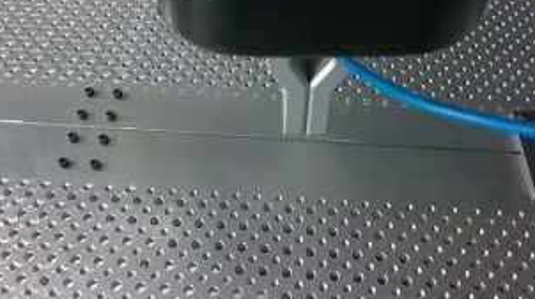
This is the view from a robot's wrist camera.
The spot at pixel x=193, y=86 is 0.000 metres above the table.
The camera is 0.438 metres above the table.
